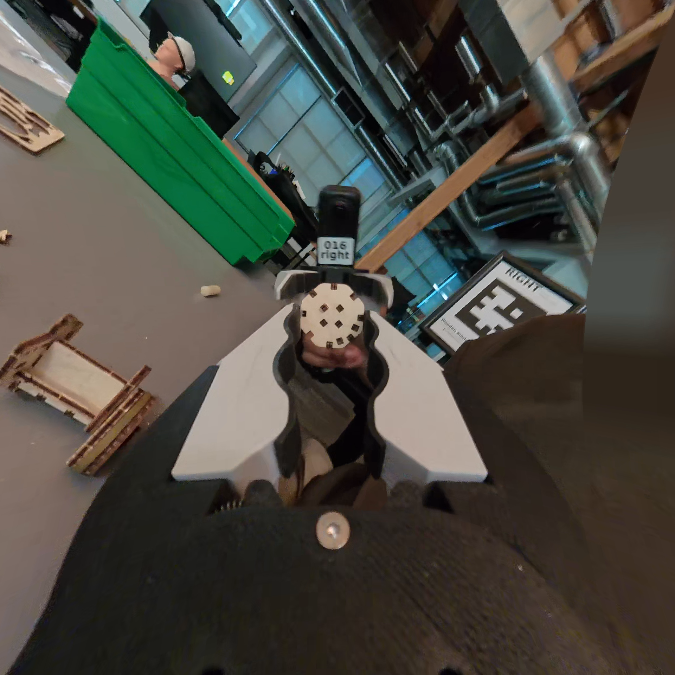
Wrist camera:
From the viewpoint of this photo, the wooden disc at pixel 331,316 is 5.6 in away.
Comparing the surface at 316,397 with the surface at 487,206, the object at greater depth is the surface at 487,206.
By my estimate, the surface at 25,256 is 6.2 in from the camera.
The camera is separated from the surface at 379,457 by 2.9 in.
